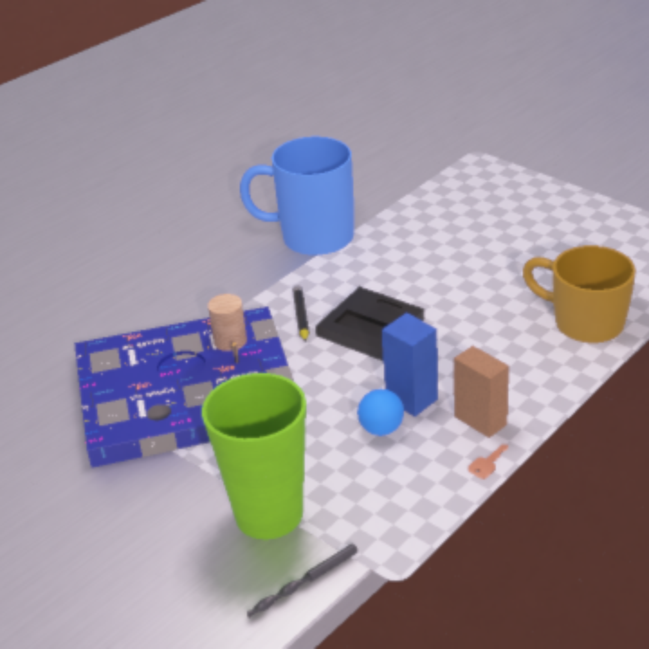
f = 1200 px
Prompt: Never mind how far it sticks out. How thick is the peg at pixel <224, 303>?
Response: approx. 3.0 cm

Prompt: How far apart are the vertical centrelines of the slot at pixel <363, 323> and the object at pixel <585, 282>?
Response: approx. 21.7 cm

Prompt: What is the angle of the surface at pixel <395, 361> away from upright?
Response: approx. 0°

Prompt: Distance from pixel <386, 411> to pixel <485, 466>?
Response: approx. 9.4 cm

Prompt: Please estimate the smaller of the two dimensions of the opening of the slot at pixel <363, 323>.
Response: approx. 2.4 cm

